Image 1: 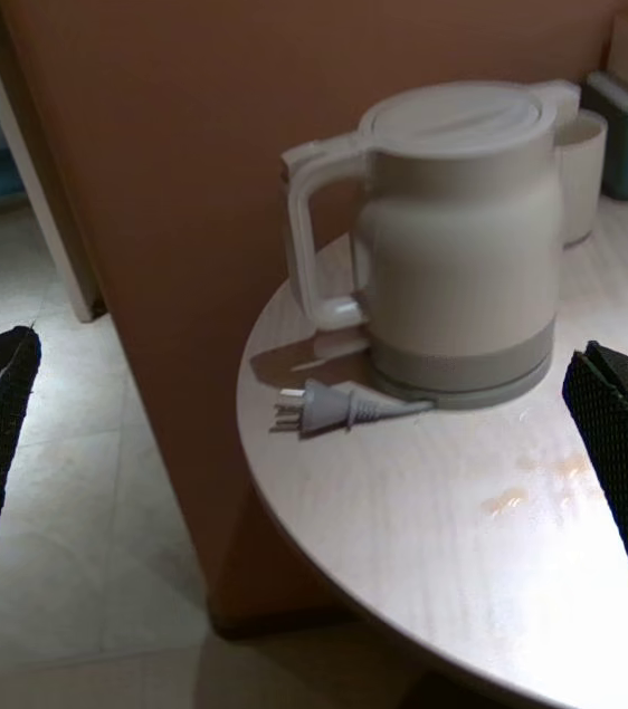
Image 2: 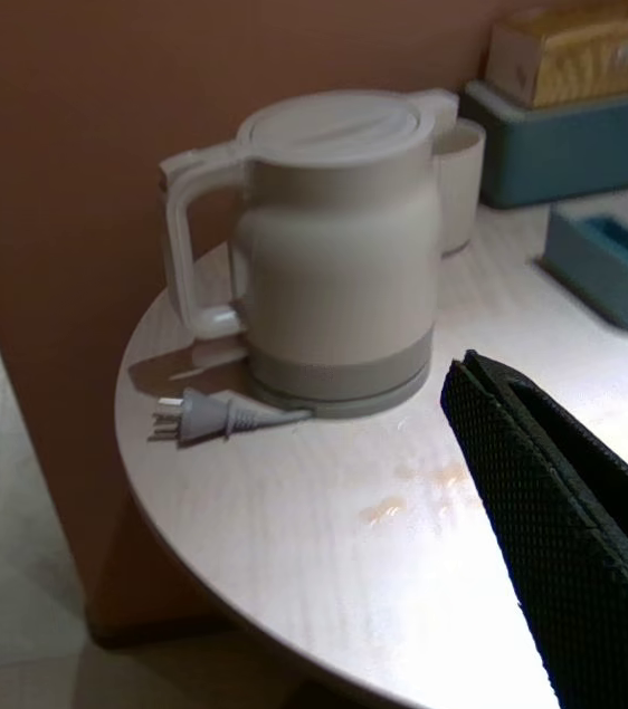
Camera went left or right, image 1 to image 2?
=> right
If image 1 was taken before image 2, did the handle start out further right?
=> yes
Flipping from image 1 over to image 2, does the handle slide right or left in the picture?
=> left
